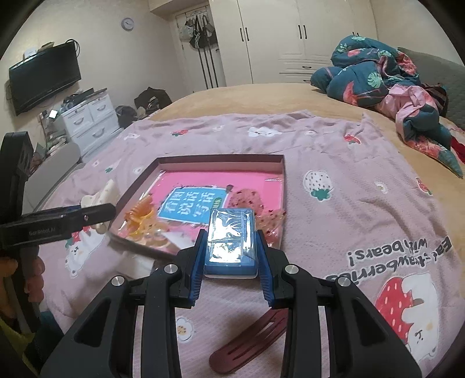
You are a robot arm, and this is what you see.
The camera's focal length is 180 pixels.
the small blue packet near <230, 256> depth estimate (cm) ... 10
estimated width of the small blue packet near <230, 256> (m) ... 0.03
